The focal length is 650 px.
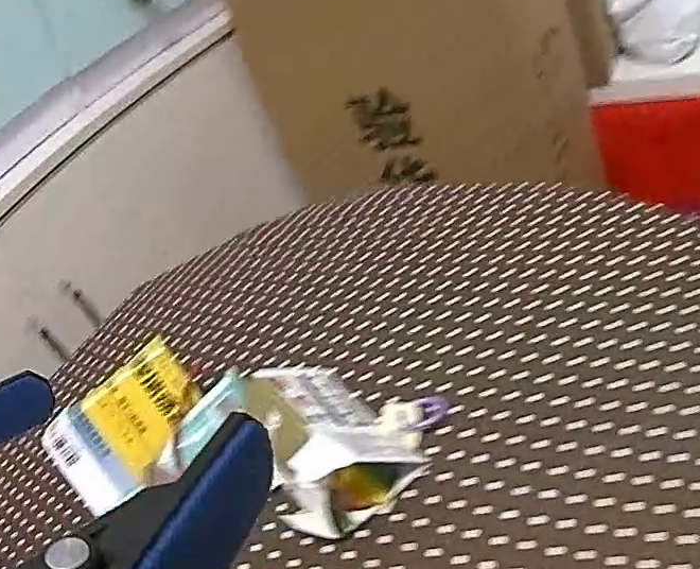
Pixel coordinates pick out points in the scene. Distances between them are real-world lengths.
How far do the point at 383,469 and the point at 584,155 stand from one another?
944 millimetres

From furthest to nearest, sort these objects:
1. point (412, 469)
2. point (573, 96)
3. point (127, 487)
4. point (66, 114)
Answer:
point (573, 96) > point (66, 114) > point (127, 487) > point (412, 469)

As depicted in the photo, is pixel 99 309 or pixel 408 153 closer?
pixel 99 309

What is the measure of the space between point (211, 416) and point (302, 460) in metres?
0.11

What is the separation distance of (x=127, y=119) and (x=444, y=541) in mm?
806

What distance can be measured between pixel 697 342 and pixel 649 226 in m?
0.09

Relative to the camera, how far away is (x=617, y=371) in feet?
0.89

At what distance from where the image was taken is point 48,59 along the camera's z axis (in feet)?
2.83

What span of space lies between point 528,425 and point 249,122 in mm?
903

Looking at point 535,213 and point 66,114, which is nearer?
point 535,213

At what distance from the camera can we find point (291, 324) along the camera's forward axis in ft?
1.33

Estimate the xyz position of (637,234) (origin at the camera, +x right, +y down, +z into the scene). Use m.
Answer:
(0.157, -0.027, 0.332)

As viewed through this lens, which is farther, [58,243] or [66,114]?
[66,114]

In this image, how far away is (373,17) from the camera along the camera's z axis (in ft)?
2.83

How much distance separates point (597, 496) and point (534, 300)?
124 millimetres

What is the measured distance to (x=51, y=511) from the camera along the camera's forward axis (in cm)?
36.4

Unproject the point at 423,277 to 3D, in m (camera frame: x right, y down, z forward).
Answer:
(0.043, -0.004, 0.384)

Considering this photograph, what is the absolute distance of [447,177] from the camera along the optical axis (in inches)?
39.38

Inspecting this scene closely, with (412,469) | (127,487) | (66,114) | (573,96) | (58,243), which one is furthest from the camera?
(573,96)

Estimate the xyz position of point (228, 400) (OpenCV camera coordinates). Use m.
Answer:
(-0.068, 0.062, 0.349)

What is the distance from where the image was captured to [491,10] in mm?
787

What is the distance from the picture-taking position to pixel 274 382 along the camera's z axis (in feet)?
0.97

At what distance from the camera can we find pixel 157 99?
927 millimetres
